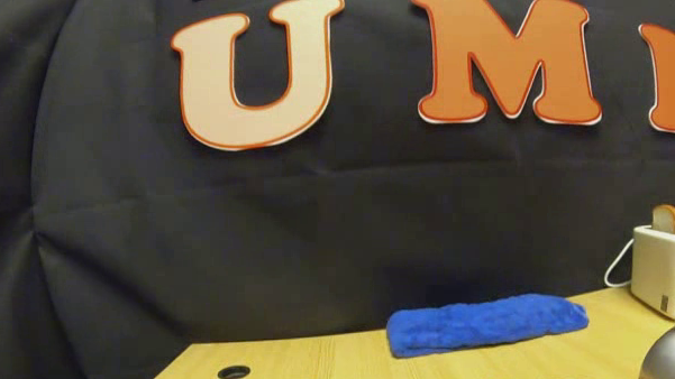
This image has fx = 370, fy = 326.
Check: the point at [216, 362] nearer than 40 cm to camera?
no
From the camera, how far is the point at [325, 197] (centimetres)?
57.0 cm, roughly.
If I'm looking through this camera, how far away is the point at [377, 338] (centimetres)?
About 55.4 cm.
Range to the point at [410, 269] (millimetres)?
It's 568 mm away.
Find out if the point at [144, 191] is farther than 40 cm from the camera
yes
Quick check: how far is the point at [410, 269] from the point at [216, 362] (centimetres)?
They're about 38.3 cm apart.
